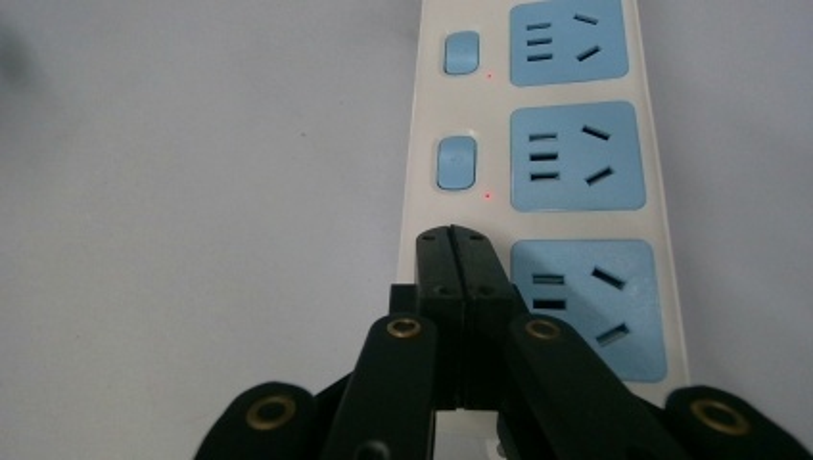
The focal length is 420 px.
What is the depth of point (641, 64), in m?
0.121
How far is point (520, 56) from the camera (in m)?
0.131
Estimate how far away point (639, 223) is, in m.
0.105
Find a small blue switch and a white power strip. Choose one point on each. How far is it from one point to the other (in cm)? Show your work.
Small blue switch: at (461, 62), depth ≈ 13.7 cm
White power strip: at (534, 165), depth ≈ 11.7 cm
Offset across the image ≈ 4.1 cm
Depth offset = 13.7 - 11.7 = 2.0 cm
Straight-line distance = √(offset across the image² + depth offset²) = √(4.1² + 2.0²) = 4.6 cm
